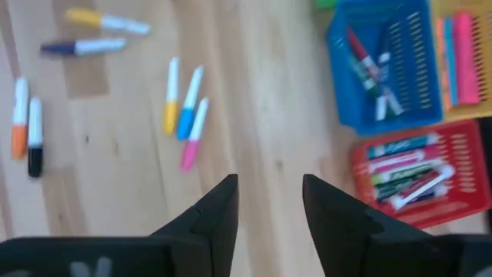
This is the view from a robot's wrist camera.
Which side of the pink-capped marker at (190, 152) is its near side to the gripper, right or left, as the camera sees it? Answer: Right.
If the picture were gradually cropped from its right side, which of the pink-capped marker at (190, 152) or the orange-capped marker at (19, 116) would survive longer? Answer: The orange-capped marker.
